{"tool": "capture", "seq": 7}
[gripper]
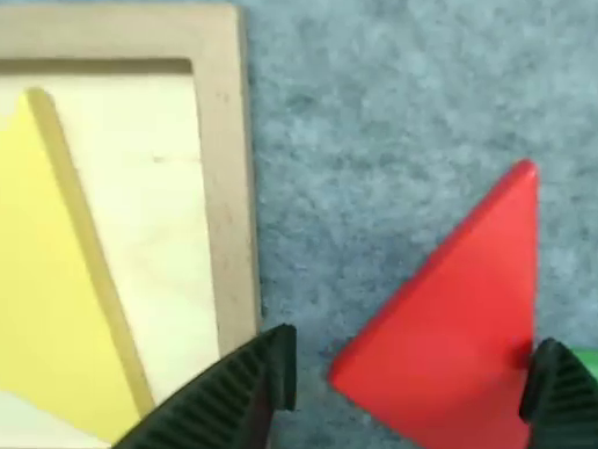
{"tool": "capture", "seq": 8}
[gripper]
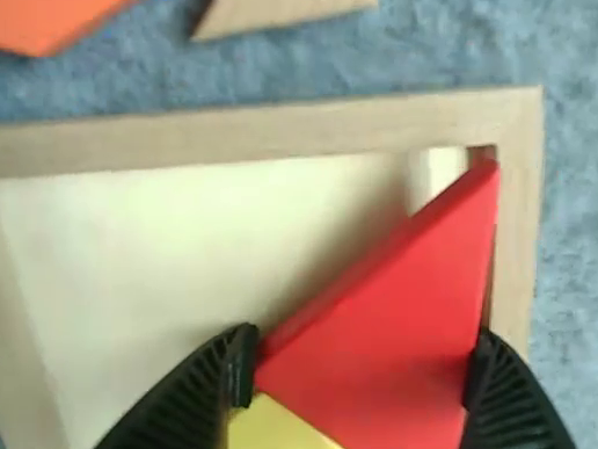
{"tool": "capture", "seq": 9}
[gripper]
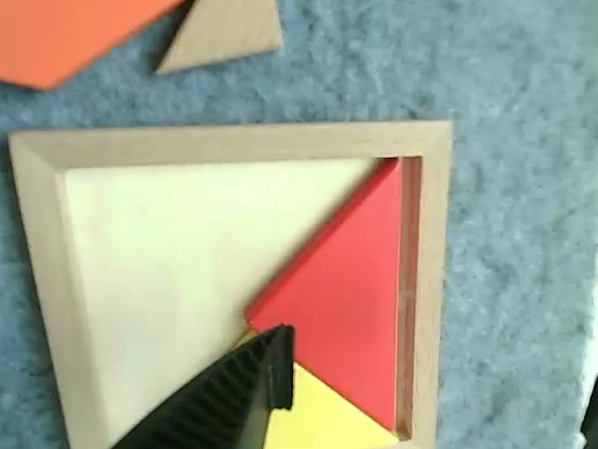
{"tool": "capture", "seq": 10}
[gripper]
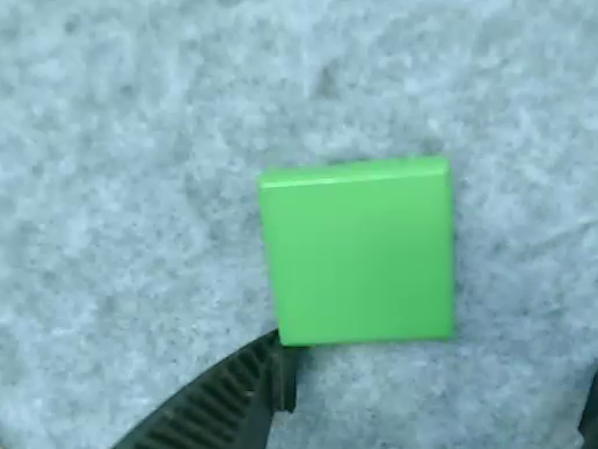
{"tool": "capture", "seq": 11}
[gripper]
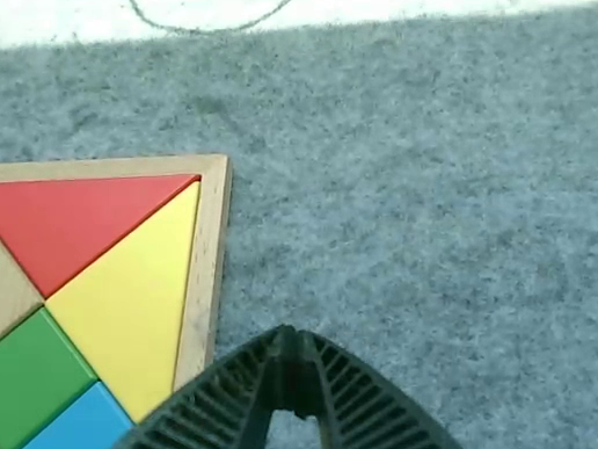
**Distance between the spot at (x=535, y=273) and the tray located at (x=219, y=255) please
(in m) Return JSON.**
{"value_m": 0.109}

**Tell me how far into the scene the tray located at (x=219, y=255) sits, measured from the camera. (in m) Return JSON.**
{"value_m": 0.187}

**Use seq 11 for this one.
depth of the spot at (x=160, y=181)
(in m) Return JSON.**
{"value_m": 0.201}

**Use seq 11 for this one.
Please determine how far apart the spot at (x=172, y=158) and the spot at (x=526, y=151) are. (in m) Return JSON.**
{"value_m": 0.135}

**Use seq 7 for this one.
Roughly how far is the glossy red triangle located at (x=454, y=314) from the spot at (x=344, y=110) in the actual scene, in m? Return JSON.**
{"value_m": 0.050}

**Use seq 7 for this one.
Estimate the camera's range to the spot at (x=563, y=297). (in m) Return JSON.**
{"value_m": 0.118}

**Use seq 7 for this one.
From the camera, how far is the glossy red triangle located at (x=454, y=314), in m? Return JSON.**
{"value_m": 0.112}

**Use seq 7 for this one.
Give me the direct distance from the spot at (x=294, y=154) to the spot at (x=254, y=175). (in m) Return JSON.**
{"value_m": 0.010}

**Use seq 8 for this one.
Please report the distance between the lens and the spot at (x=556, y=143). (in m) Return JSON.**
{"value_m": 0.110}

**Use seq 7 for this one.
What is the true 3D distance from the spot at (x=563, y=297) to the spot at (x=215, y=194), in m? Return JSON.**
{"value_m": 0.082}

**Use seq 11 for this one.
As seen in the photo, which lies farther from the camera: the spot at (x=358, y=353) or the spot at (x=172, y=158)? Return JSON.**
{"value": "spot at (x=172, y=158)"}

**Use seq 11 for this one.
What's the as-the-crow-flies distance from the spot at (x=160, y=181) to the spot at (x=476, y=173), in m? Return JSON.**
{"value_m": 0.118}

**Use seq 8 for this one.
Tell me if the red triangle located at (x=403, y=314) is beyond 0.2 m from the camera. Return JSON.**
{"value": false}

